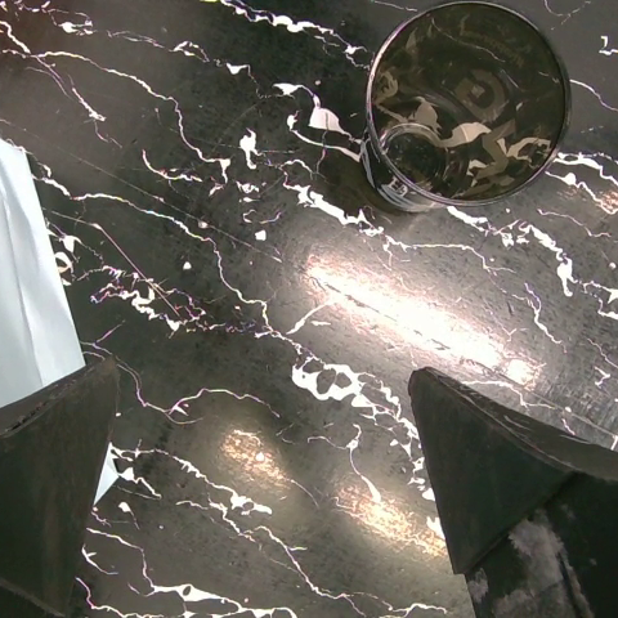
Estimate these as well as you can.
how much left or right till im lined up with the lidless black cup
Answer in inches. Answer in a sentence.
The left/right gap between the gripper fingers and the lidless black cup measures 4.2in right.

